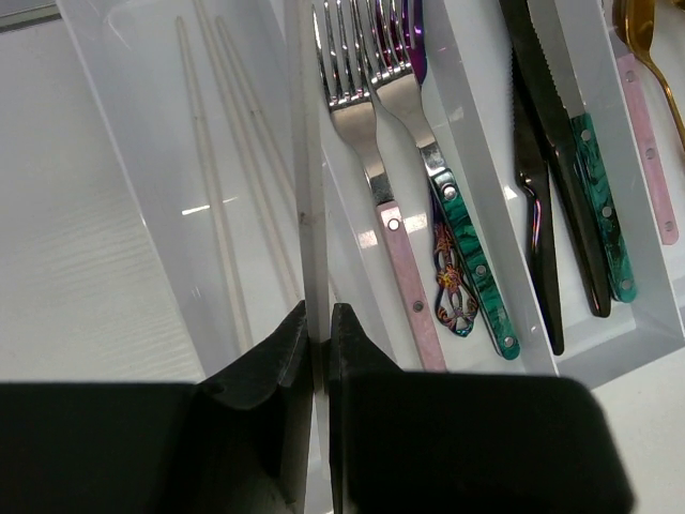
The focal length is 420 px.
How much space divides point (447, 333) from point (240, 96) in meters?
0.168

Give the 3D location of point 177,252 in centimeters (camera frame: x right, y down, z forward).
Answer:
(-8.2, -0.6, 21.2)

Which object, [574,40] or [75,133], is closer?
[75,133]

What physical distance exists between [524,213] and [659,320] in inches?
3.96

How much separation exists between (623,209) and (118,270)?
279 mm

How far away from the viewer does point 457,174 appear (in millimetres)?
230

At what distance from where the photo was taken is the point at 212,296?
0.710ft

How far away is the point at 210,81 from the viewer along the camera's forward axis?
0.205 meters

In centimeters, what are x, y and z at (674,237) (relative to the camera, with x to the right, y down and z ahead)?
(20.5, -1.6, 25.2)

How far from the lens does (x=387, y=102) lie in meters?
0.217

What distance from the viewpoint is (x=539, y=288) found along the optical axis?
241 millimetres

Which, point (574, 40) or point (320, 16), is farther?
point (574, 40)

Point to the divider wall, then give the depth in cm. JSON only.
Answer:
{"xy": [341, 242], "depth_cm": 22.3}

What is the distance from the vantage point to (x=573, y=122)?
234 millimetres

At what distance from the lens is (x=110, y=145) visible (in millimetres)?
206

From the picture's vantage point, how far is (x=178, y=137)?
20.6 cm

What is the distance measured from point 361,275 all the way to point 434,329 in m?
0.050
